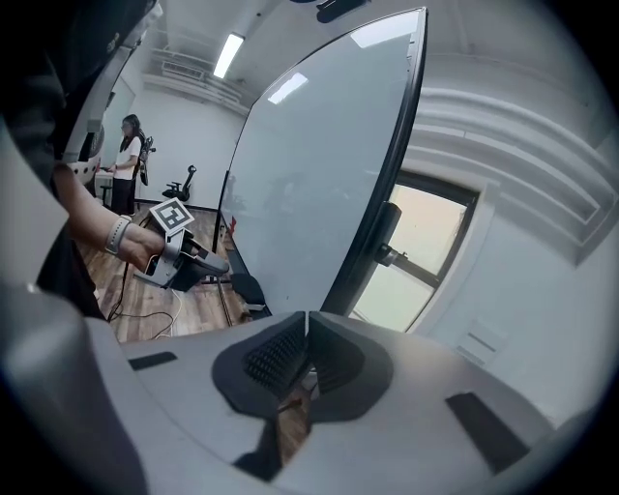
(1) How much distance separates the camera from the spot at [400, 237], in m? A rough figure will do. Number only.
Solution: 1.44
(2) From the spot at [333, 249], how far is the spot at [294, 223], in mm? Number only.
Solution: 113
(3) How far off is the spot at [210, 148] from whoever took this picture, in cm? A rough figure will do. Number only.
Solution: 274
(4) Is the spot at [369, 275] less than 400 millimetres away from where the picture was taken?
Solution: Yep
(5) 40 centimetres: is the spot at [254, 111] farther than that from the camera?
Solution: Yep
